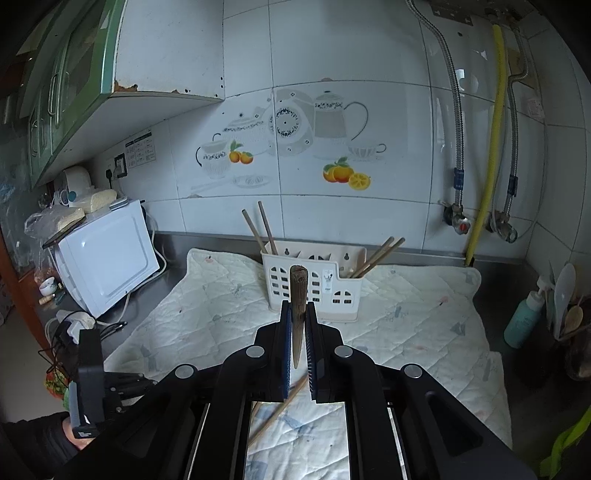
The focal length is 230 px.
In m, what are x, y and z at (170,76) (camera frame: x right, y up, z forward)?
(-0.222, 0.313, 0.269)

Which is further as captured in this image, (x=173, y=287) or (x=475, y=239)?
(x=173, y=287)

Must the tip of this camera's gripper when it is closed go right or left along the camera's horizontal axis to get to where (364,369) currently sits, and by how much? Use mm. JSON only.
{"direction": "right", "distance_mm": 23}

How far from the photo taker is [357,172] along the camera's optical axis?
17.23 inches

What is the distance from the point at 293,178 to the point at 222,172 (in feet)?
0.61

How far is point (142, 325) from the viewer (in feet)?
1.43

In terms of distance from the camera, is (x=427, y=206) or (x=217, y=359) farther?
(x=427, y=206)

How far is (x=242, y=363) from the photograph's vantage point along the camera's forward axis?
72 millimetres

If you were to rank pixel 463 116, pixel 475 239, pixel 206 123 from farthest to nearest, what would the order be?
1. pixel 206 123
2. pixel 475 239
3. pixel 463 116

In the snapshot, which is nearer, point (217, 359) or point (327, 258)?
point (217, 359)

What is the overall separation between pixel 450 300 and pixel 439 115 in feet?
1.35

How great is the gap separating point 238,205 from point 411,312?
48.4cm

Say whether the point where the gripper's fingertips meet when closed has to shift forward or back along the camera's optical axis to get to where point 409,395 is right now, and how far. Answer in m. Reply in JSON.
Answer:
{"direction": "back", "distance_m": 0.074}

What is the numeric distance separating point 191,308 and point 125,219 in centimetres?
32.8

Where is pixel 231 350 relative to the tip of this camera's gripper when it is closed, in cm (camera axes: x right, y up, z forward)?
(-12.0, -14.9, 26.0)

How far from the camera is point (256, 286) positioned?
571mm

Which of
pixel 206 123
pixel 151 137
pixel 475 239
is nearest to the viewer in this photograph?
pixel 475 239

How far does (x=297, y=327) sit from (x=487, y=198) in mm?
473

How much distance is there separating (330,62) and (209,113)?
310 mm

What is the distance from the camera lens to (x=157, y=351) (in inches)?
14.64

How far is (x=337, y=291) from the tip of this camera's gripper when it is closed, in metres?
0.30

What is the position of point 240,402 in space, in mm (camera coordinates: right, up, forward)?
(-16, -45, 56)

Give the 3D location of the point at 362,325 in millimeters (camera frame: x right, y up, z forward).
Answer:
(138, -149, 429)

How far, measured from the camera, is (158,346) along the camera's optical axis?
384mm

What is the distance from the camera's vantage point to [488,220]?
0.37 meters

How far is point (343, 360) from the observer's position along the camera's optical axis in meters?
0.07

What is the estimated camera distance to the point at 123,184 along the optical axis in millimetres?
662
